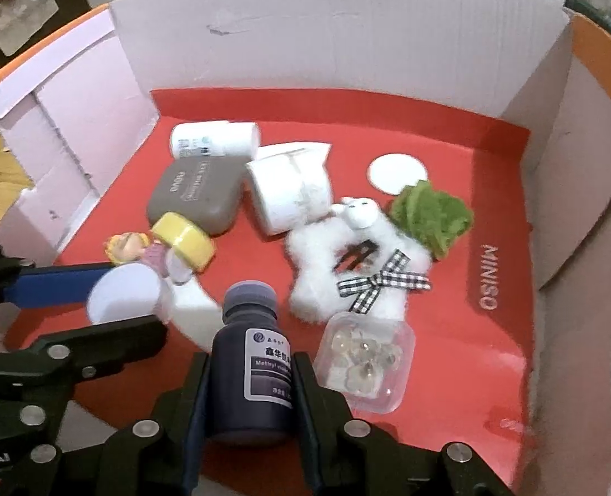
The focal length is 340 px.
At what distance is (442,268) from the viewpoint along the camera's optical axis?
0.15 meters

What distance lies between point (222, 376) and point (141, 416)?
0.05 m

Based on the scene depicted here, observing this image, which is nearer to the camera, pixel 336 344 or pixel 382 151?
pixel 336 344

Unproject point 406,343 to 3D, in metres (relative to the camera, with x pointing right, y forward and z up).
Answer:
(0.038, 0.119, -0.034)

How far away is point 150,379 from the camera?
0.408 feet

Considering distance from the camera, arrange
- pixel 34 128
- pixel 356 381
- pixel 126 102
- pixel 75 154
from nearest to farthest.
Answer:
pixel 356 381
pixel 34 128
pixel 75 154
pixel 126 102

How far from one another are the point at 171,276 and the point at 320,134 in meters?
0.13

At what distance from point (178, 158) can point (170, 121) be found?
7.6 cm

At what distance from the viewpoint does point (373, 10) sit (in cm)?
14.5

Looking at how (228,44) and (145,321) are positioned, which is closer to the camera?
(145,321)

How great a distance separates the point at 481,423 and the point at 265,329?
0.09 meters

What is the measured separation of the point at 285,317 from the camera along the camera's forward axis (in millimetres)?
140

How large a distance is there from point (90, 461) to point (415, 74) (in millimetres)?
215

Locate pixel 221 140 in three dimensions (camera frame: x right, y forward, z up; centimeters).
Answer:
(-4.4, 17.7, 6.0)

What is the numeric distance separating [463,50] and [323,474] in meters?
0.19

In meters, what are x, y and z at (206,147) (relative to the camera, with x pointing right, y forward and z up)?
(-0.053, 0.178, 0.056)

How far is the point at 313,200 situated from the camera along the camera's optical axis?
0.466 feet

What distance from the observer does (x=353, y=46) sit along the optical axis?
166 mm

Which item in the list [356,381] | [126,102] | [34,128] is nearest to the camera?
[356,381]

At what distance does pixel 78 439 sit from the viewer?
93mm

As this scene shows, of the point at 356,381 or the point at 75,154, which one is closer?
the point at 356,381

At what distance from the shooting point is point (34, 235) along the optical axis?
0.508 ft

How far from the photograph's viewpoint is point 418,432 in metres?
0.10
